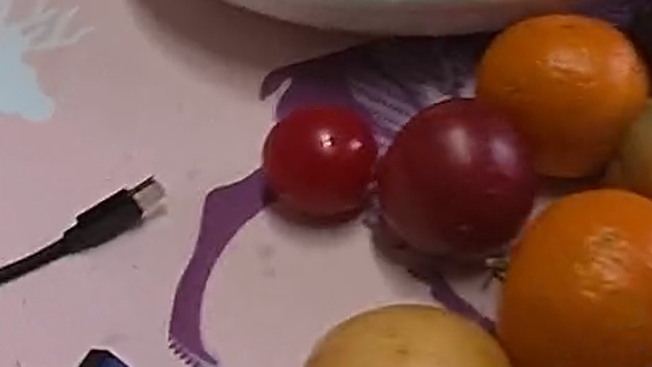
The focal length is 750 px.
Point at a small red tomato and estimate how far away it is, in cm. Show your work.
Pixel: (317, 156)
Endpoints: (319, 105), (319, 218)
Span in the image = 218 − 105 = 113 px
Real span ≈ 2.9 cm
Depth = focal length × real span / span in the image = 750 × 2.9 / 113 = 19.2 cm
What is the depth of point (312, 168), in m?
0.186
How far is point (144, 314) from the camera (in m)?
0.176
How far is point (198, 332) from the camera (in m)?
0.173
